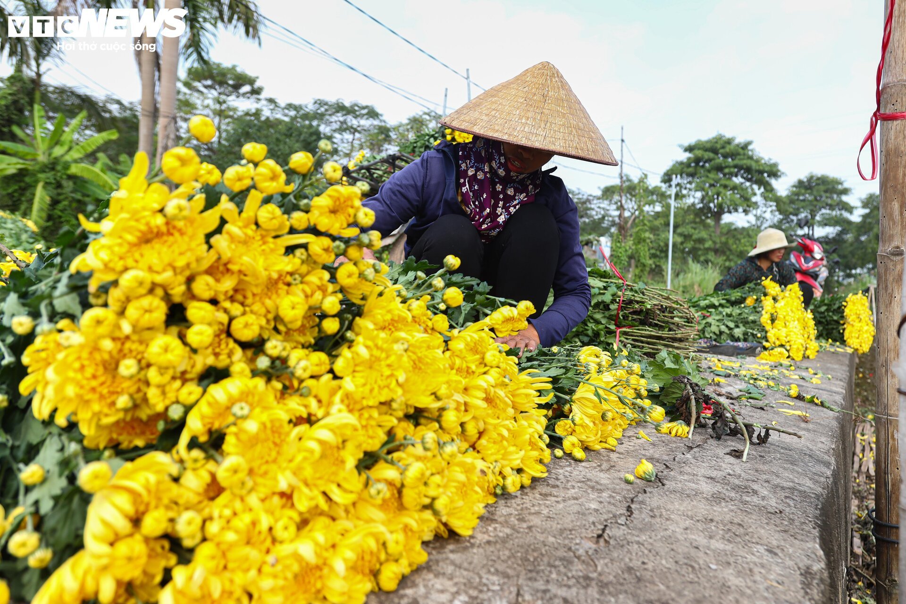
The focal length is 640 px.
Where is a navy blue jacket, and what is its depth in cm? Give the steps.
Pixel: (440, 199)
Edges: (391, 176), (591, 290)
Size in pixels = sqrt((591 - 391)^2 + (290 - 176)^2) = 230 px
Actual size ≈ 57.9 cm
Distance from the camera = focal length * actual size / size in pixels = 640 * 57.9 / 230 = 161.1 cm
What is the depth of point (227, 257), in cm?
76.4
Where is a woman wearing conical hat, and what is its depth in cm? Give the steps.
Pixel: (506, 198)
Edges: (498, 87), (514, 345)
Size in pixels = sqrt((514 - 498)^2 + (345 - 87)^2) = 258 px
Actual size ≈ 63.9 cm
Distance from the camera = focal length * actual size / size in pixels = 640 * 63.9 / 258 = 158.5 cm
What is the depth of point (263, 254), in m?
0.80
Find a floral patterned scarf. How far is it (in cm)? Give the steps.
Pixel: (491, 186)
Edges: (477, 137), (502, 229)
Size in pixels = sqrt((502 - 477)^2 + (229 - 137)^2) = 95 px
Actual size ≈ 24.1 cm
Distance from the camera = focal length * actual size / size in pixels = 640 * 24.1 / 95 = 162.4 cm
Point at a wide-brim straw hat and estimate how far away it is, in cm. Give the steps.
Pixel: (534, 116)
Edges: (465, 103), (612, 152)
Size in pixels = sqrt((612 - 465)^2 + (152 - 103)^2) = 155 px
Actual size ≈ 36.3 cm
Distance from the camera = focal length * actual size / size in pixels = 640 * 36.3 / 155 = 149.9 cm
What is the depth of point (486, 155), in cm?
161.8
